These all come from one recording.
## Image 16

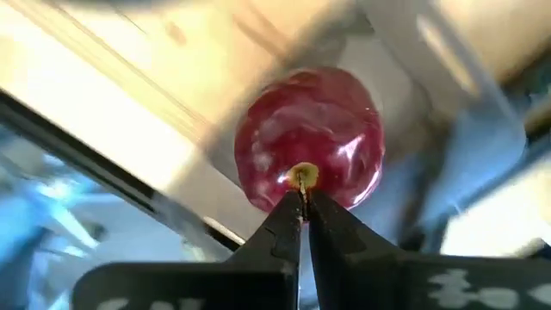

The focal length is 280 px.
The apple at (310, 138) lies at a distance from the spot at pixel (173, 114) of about seventeen centimetres.
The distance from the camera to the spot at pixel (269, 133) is twelve centimetres.
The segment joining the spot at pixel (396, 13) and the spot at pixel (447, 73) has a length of six centimetres.
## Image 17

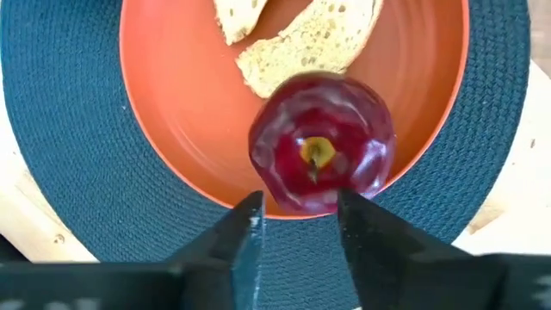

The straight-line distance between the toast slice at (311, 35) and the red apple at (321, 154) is eight centimetres.
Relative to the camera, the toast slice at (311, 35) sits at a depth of sixteen centimetres.
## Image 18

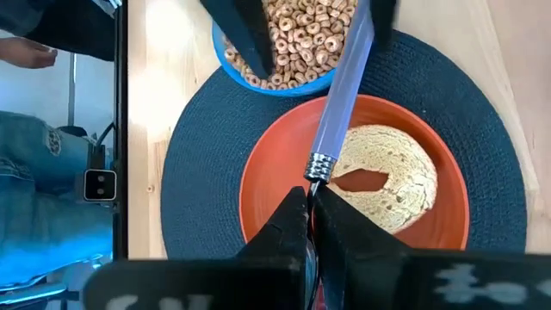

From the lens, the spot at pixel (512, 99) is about twenty-three centimetres away.
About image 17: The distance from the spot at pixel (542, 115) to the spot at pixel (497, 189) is five centimetres.
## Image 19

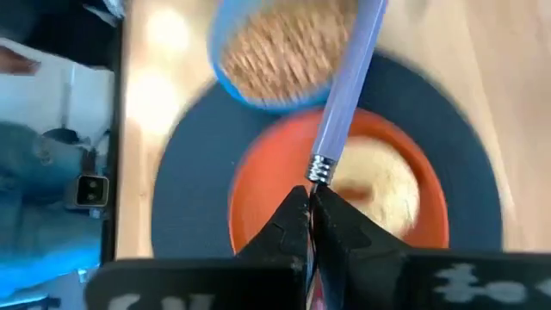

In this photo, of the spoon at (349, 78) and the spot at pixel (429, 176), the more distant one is the spot at pixel (429, 176).
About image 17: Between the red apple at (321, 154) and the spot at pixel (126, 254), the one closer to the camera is the red apple at (321, 154).
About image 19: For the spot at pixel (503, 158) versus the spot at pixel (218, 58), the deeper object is the spot at pixel (218, 58).
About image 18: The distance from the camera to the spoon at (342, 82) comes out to eleven centimetres.
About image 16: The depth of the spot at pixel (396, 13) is twenty centimetres.
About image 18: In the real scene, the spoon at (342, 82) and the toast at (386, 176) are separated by sixteen centimetres, point to point.
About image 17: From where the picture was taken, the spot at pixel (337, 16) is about fifteen centimetres away.
